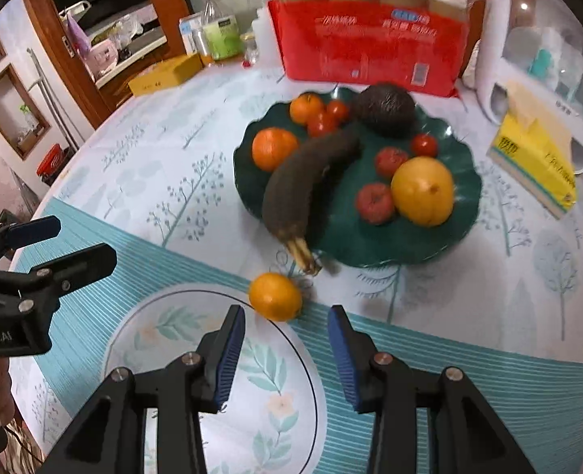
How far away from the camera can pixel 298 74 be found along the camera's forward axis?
333 millimetres

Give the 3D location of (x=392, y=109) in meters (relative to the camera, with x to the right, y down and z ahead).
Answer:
(0.102, -0.129, 0.210)

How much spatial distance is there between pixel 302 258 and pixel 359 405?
0.329 feet

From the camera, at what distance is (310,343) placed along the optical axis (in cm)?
15.8

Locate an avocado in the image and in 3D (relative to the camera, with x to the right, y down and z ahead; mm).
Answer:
(384, 108), at (94, -131, 213)

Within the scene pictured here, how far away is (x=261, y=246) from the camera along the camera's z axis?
7.93 inches

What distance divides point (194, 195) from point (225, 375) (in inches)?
8.06

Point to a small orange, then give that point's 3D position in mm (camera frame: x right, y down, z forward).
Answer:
(276, 296), at (-10, 37, 151)

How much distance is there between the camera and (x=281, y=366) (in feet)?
0.500

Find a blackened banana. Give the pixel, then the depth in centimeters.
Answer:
(305, 187), 17.2 centimeters

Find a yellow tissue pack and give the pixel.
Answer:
(535, 163)

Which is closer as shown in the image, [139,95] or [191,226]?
[191,226]

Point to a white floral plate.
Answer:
(155, 332)

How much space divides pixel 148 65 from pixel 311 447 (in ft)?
5.772

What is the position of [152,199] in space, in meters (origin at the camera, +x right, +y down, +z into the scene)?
(-0.160, -0.044, 0.250)

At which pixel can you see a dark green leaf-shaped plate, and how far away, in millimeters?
(438,235), 167 millimeters

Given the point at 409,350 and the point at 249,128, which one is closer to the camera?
the point at 409,350

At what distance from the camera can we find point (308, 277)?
7.20 inches

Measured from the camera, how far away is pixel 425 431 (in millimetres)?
112

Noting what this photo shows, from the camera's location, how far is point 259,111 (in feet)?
1.015

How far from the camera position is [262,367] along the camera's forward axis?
15.3 cm

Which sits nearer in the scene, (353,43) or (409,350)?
(409,350)

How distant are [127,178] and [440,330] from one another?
0.394 meters
